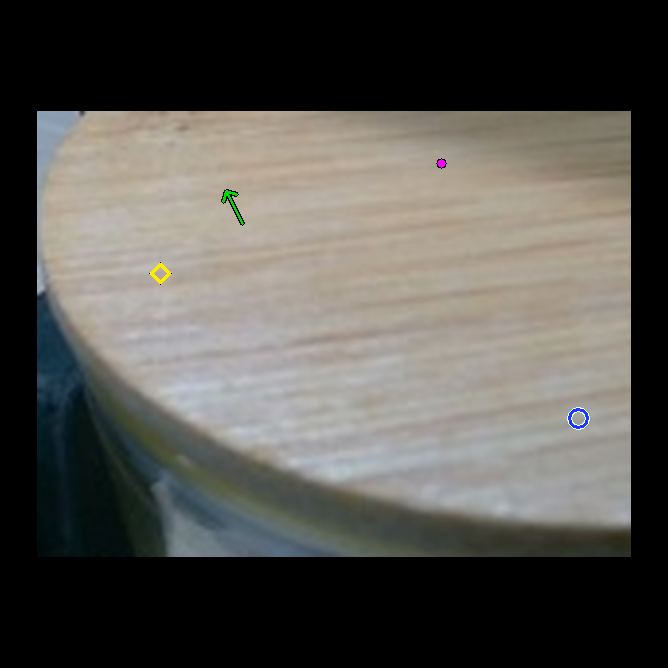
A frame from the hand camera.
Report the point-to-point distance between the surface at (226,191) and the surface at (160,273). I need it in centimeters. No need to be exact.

1 centimeter.

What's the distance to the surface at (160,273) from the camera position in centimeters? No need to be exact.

6 centimeters.

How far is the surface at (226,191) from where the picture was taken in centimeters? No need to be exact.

7 centimeters.

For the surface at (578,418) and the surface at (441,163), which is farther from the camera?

The surface at (441,163).

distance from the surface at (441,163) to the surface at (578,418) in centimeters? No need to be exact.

3 centimeters.

